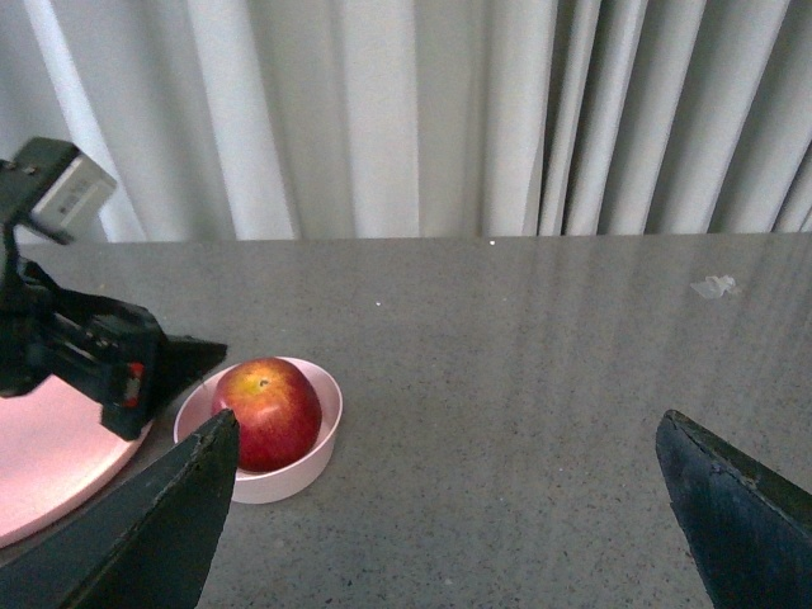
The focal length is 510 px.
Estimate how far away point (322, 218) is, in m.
0.748
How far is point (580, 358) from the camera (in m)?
0.490
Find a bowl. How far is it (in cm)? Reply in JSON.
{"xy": [277, 485], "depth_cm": 34.1}
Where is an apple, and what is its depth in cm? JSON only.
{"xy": [272, 399], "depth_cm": 34.6}
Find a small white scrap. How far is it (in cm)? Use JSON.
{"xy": [714, 286], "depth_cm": 60.5}
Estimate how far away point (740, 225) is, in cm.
71.1
